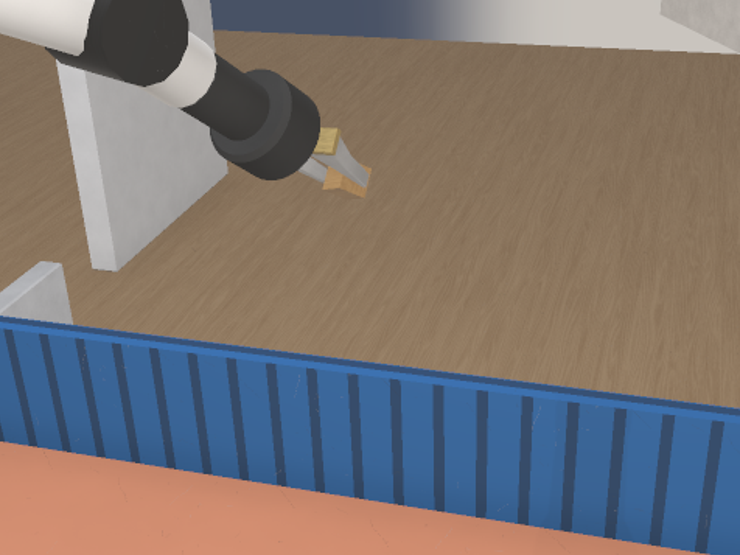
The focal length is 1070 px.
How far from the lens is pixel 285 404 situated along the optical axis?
872 mm

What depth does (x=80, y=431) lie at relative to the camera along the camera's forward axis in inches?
37.53

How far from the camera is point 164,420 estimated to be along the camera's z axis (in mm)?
918

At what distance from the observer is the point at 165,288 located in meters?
2.628

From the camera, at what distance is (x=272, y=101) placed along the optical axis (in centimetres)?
75.1

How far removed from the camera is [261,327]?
2437 mm

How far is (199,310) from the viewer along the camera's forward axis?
252.2cm

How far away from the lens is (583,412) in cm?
79.2

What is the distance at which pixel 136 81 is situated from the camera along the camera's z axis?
630 millimetres
